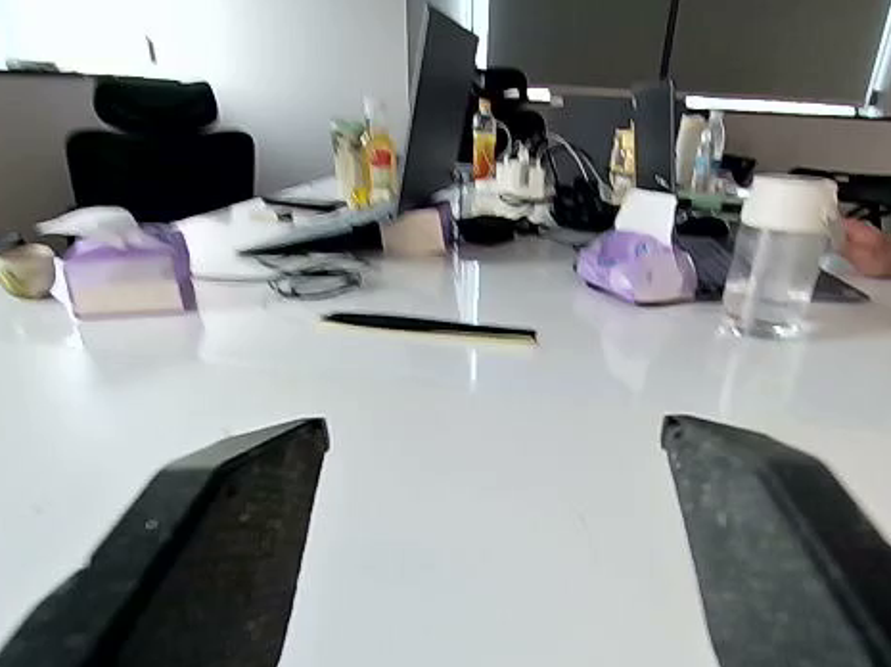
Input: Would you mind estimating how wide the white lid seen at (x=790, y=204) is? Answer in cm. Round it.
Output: 5 centimetres
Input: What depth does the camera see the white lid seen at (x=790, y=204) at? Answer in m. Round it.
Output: 0.55 metres
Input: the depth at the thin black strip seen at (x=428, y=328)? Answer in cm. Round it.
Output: 58 centimetres
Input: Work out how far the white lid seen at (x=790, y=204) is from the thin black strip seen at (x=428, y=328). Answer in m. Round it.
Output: 0.36 metres
